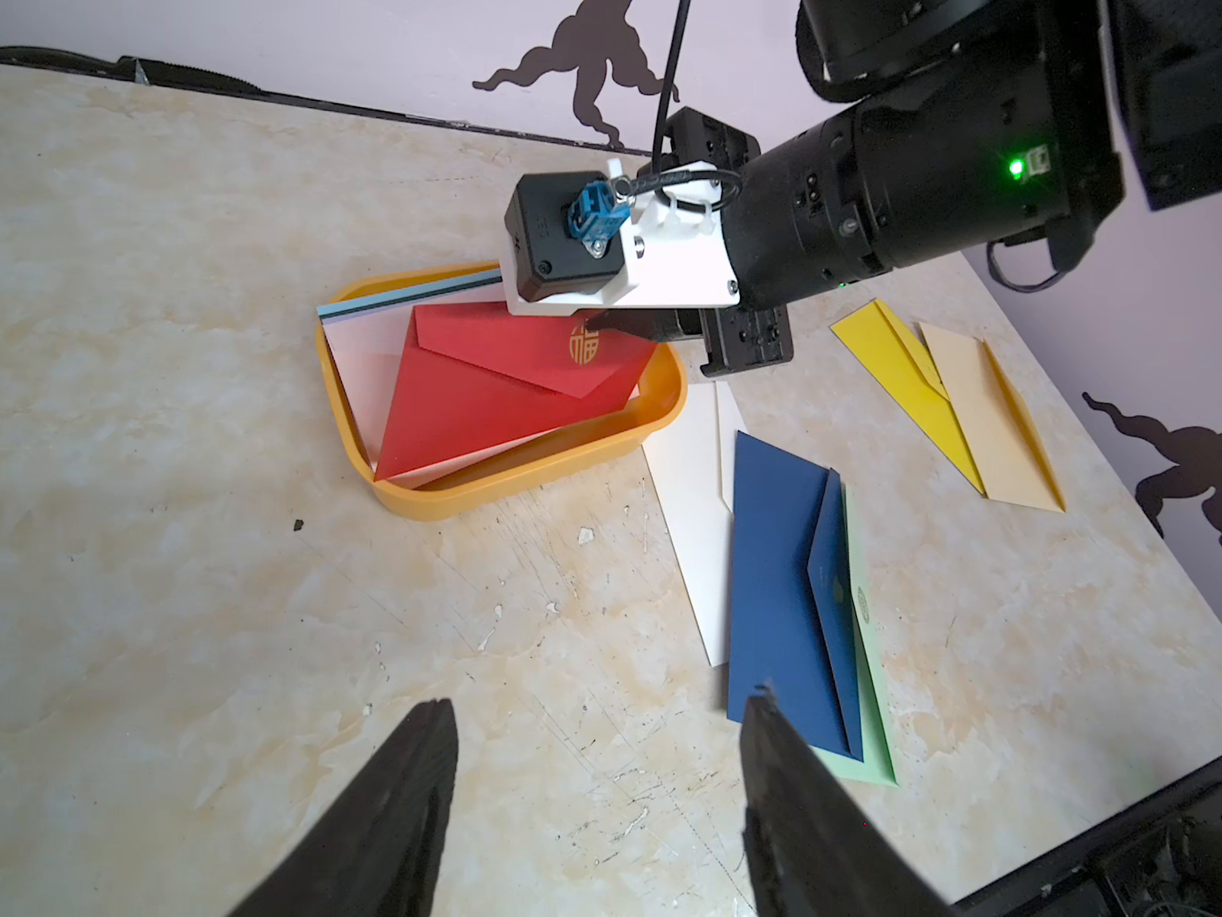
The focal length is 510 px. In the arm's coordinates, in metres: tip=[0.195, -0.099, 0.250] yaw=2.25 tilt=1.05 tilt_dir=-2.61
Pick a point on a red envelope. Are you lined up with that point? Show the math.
Red envelope: pixel (467, 406)
Spot straight below the gripper: (477, 766)
Gap right in the image ≈ -0.033 m
Gap up in the image ≈ 0.176 m
Image right, in the arm's axes = (cos(yaw), sin(yaw)) = (cos(2.25), sin(2.25)) = (-0.628, 0.778)
Image up, in the arm's axes = (-sin(yaw), cos(yaw)) = (-0.778, -0.628)
Move = gap right × image right + gap up × image up = -0.033 × (-0.628, 0.778) + 0.176 × (-0.778, -0.628) = (-0.116, -0.136) m
Goal = tip + move = (0.195, -0.099) + (-0.116, -0.136) = (0.079, -0.235) m
Length of the move = √((-0.116)² + (-0.136)²) = 0.179 m
Lined up (within 0.02 m)? 0.179 ≥ 0.02, so no
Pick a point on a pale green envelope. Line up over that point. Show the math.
Pale green envelope: pixel (874, 769)
Spot straight below the gripper: (477, 766)
Gap right in the image ≈ 0.273 m
Gap up in the image ≈ -0.001 m
Image right, in the arm's axes = (cos(yaw), sin(yaw)) = (cos(2.25), sin(2.25)) = (-0.628, 0.778)
Image up, in the arm's axes = (-sin(yaw), cos(yaw)) = (-0.778, -0.628)
Move = gap right × image right + gap up × image up = 0.273 × (-0.628, 0.778) + (-0.001) × (-0.778, -0.628) = (-0.171, 0.213) m
Goal = tip + move = (0.195, -0.099) + (-0.171, 0.213) = (0.024, 0.114) m
Length of the move = √((-0.171)² + 0.213²) = 0.273 m
Lined up to begin with (within 0.02 m)? 0.273 ≥ 0.02, so no
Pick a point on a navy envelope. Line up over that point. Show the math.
Navy envelope: pixel (777, 644)
Spot straight below the gripper: (477, 766)
Gap right in the image ≈ 0.207 m
Gap up in the image ≈ 0.073 m
Image right, in the arm's axes = (cos(yaw), sin(yaw)) = (cos(2.25), sin(2.25)) = (-0.628, 0.778)
Image up, in the arm's axes = (-sin(yaw), cos(yaw)) = (-0.778, -0.628)
Move = gap right × image right + gap up × image up = 0.207 × (-0.628, 0.778) + 0.073 × (-0.778, -0.628) = (-0.187, 0.115) m
Goal = tip + move = (0.195, -0.099) + (-0.187, 0.115) = (0.008, 0.016) m
Length of the move = √((-0.187)² + 0.115²) = 0.220 m
Lined up to begin with (within 0.02 m)? 0.220 ≥ 0.02, so no
